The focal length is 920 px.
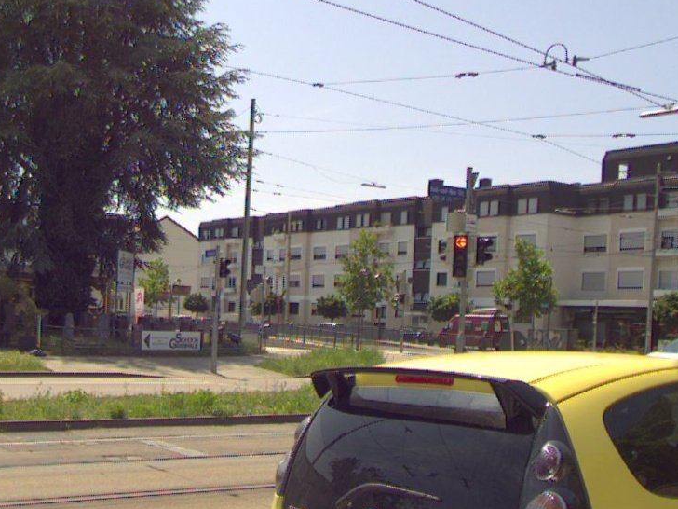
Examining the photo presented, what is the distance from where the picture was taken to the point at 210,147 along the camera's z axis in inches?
1526

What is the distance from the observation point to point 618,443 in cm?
356

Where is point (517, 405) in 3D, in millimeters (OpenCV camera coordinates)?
(571, 486, 3186)

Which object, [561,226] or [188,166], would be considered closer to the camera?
[188,166]

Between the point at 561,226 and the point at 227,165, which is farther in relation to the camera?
the point at 561,226

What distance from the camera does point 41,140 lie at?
35.2 meters

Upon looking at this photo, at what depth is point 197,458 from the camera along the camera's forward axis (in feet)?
30.0

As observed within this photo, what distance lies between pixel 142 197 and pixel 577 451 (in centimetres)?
3243

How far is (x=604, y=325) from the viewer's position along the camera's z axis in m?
74.6

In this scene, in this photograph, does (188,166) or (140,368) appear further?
(188,166)

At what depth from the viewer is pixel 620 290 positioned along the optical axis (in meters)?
73.8

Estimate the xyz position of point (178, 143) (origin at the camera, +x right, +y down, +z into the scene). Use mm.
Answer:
(-6098, -4031, 34311)

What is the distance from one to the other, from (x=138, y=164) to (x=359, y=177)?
1753 cm

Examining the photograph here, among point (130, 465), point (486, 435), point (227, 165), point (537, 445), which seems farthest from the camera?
point (227, 165)

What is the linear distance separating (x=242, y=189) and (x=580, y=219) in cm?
3981

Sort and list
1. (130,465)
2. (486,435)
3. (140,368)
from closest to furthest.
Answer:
(486,435) → (130,465) → (140,368)

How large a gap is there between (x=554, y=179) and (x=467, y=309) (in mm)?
14147

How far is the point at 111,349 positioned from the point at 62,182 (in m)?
11.0

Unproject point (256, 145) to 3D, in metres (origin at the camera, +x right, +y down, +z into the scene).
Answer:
(-3.82, -4.63, 41.41)

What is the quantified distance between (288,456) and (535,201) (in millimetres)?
74097

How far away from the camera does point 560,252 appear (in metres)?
77.2

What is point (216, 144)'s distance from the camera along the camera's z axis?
131ft

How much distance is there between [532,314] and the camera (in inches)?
2981
